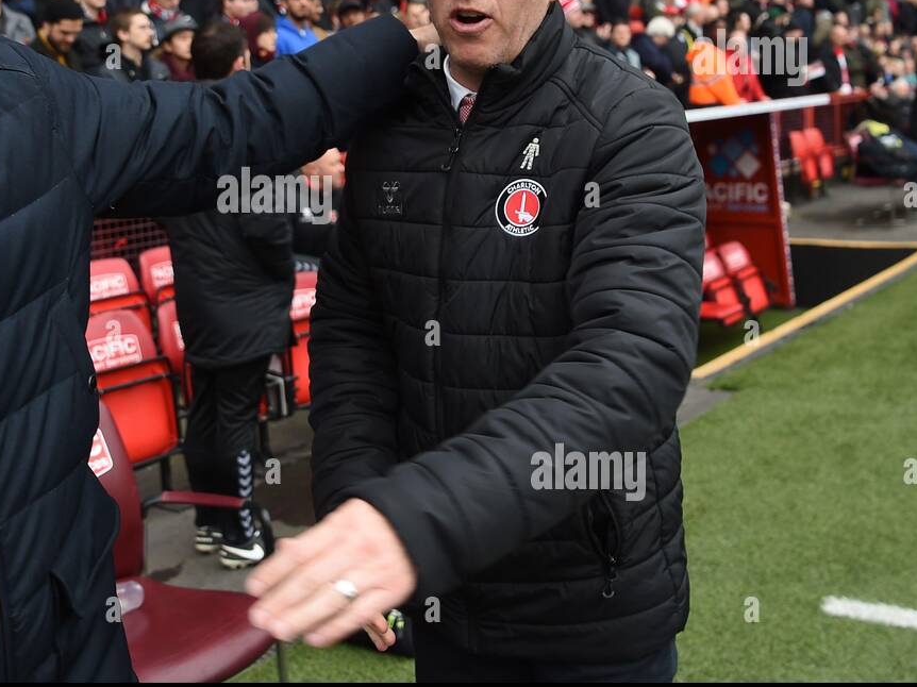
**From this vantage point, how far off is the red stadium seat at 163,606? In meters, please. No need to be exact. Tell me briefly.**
Estimated at 3.1m.

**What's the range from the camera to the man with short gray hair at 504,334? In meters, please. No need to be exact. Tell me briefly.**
Maybe 2.2m.

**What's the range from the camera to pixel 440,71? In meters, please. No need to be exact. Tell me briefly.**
Approximately 2.2m.

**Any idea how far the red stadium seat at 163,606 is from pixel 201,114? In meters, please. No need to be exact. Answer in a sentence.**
They're about 1.3m apart.

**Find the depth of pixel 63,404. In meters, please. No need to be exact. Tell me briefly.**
Close to 2.0m.

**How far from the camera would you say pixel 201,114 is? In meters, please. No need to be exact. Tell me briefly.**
About 2.2m from the camera.

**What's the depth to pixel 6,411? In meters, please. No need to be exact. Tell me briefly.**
Around 1.9m.

